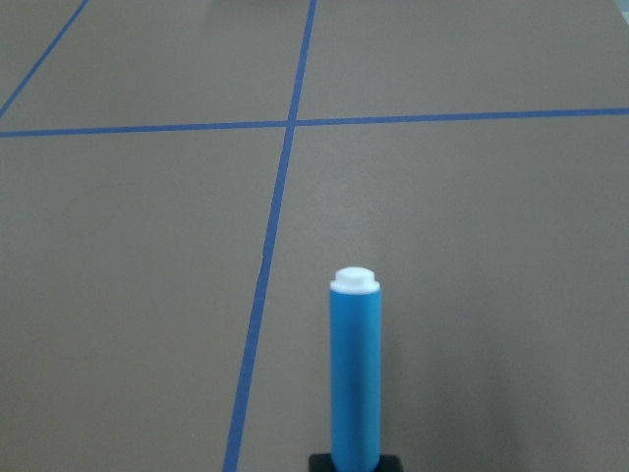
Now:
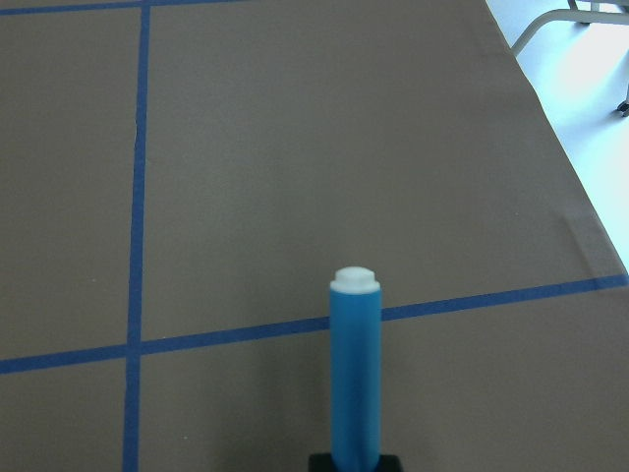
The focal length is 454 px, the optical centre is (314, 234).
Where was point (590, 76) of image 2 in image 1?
out of view
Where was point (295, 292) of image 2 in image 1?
out of view
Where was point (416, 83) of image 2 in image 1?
[591, 232]
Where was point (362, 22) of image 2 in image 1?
[524, 150]
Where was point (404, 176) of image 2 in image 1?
[569, 362]
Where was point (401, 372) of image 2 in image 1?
out of view
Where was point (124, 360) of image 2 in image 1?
out of view
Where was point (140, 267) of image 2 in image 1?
[238, 431]
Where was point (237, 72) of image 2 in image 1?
[374, 203]
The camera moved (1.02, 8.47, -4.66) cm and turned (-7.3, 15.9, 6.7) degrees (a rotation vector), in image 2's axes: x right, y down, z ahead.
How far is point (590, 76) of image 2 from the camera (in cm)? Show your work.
Same point in image 1: out of view, so can't triangulate
Estimated depth: about 174.5 cm
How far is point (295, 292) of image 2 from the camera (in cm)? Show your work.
Same point in image 1: out of view, so can't triangulate
Estimated depth: about 36.2 cm
